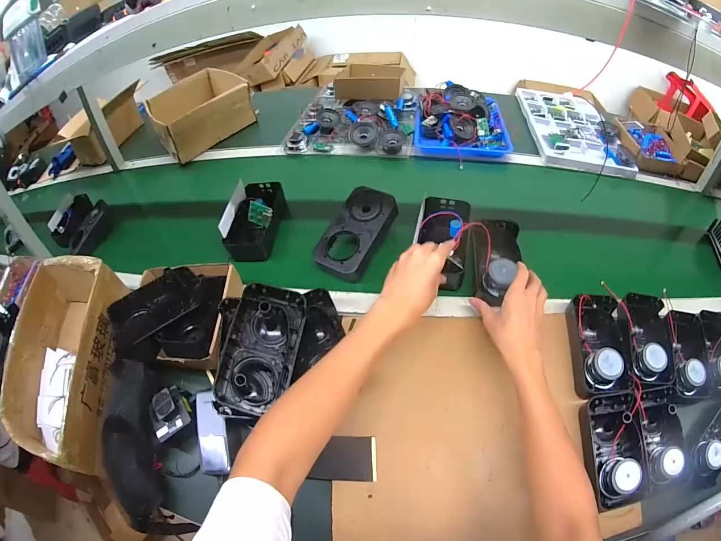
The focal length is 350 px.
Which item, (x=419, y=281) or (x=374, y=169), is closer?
(x=419, y=281)

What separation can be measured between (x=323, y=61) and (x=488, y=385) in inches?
91.45

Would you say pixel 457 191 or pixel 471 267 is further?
pixel 457 191

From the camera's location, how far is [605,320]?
48.1 centimetres

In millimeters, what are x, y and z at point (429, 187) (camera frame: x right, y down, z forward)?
(158, -194, 785)

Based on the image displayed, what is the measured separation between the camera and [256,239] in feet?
2.172

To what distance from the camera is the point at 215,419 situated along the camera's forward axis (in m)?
0.447

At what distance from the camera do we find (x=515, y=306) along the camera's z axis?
43.8cm

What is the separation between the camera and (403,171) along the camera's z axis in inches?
32.49

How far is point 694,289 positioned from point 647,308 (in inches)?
18.96

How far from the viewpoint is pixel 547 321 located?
527 mm

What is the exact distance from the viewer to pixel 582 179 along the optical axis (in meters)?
0.751

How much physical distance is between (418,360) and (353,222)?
0.892 ft

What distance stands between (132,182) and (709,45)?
1.473m

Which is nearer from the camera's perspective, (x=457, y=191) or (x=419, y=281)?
(x=419, y=281)

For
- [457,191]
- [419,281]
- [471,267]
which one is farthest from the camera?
[457,191]

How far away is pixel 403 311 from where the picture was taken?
1.406 feet

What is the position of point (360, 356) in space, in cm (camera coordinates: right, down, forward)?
(-0.2, 9.5, 38.3)

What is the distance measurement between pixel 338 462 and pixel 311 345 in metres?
0.194

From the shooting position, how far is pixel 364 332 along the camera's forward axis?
41.1 centimetres

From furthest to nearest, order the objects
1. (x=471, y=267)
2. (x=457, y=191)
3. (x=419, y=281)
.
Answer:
(x=457, y=191) → (x=471, y=267) → (x=419, y=281)

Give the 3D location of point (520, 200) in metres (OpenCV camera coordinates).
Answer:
(0.380, -0.170, 0.762)

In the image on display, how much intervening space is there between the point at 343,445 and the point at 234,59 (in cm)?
256.3
